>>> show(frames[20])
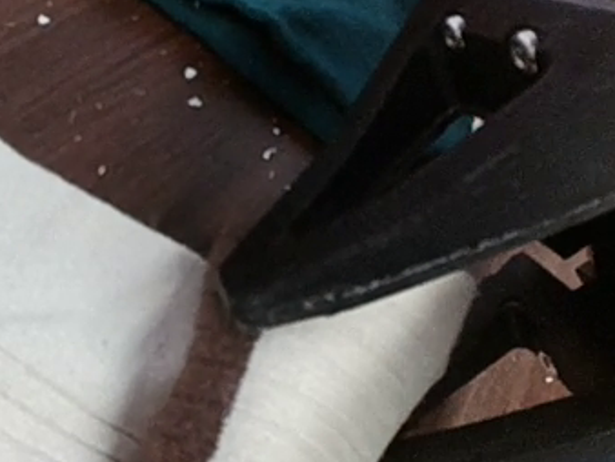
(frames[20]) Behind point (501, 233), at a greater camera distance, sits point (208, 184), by 6.3 cm.
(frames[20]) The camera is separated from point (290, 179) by 16.3 cm.
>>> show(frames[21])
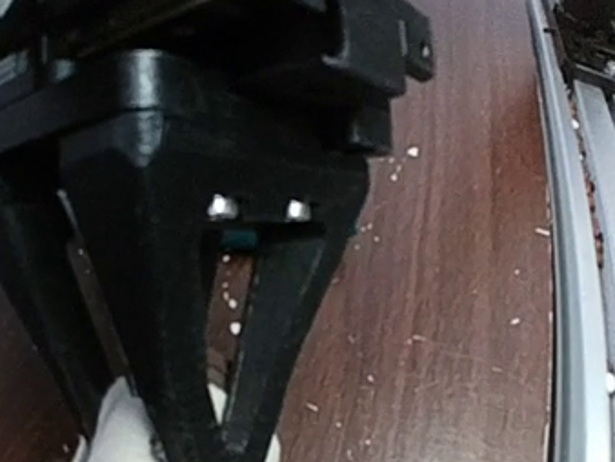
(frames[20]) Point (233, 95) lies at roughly 16.4 cm from the camera.
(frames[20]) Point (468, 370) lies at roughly 14.7 cm from the camera.
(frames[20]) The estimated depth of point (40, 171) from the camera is 11.8 cm.
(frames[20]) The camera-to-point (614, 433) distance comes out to 11.0 cm.
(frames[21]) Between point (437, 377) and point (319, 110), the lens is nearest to point (319, 110).
